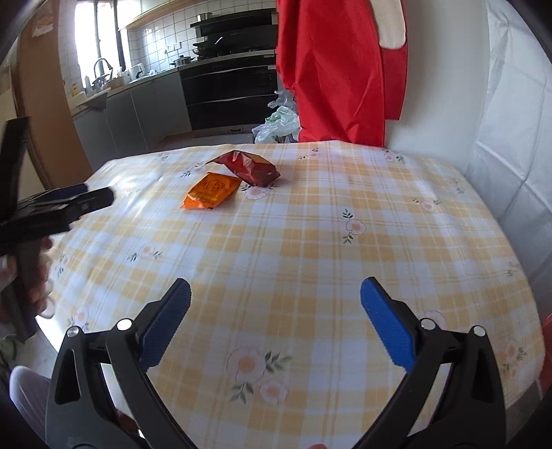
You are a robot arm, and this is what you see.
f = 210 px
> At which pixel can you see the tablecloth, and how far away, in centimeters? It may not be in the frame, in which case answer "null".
(345, 259), 26 cm
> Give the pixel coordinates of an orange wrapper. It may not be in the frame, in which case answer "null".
(211, 191)
